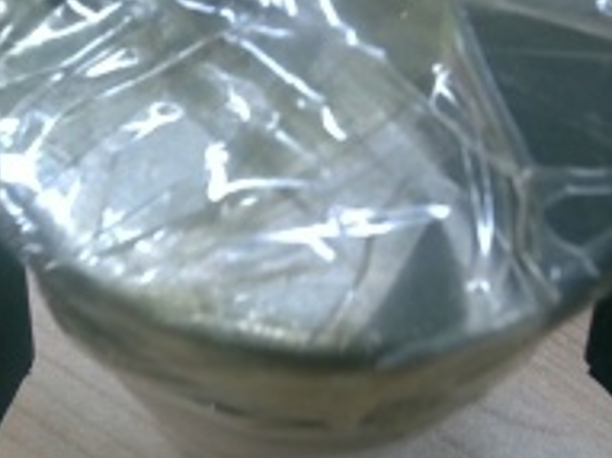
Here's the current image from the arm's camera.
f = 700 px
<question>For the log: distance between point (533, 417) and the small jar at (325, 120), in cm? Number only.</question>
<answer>11.2</answer>
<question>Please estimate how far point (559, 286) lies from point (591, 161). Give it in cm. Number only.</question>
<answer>0.8</answer>
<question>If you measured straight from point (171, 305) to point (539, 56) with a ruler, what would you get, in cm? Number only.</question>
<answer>3.0</answer>
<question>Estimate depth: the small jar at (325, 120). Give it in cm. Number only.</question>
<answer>4.5</answer>
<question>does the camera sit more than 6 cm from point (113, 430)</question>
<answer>Yes</answer>
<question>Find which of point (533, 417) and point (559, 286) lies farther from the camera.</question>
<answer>point (533, 417)</answer>
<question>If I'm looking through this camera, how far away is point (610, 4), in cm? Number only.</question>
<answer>5.0</answer>
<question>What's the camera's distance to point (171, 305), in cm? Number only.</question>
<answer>4.1</answer>
